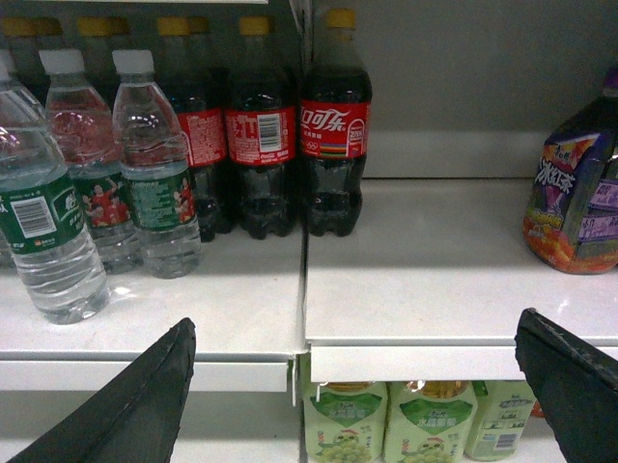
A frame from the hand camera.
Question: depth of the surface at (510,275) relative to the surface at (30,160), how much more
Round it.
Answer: Around 13 centimeters, I think.

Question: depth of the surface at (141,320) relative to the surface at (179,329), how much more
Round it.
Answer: Around 27 centimeters, I think.

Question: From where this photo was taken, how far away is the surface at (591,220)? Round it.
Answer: The surface at (591,220) sits about 38 centimeters away.

